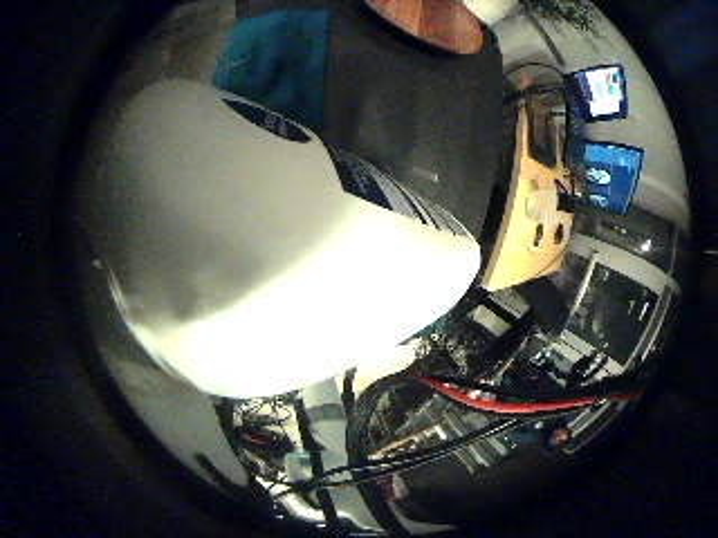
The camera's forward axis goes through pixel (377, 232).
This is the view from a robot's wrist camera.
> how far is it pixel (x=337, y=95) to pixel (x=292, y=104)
2.4 in.
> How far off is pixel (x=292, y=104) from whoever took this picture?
5.9 in.
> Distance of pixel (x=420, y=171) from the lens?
9.5 in.
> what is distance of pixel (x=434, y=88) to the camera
8.5 in.
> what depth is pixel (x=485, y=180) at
11.4 in.
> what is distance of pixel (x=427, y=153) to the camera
9.4 in.
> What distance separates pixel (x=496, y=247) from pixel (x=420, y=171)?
13.9 in.
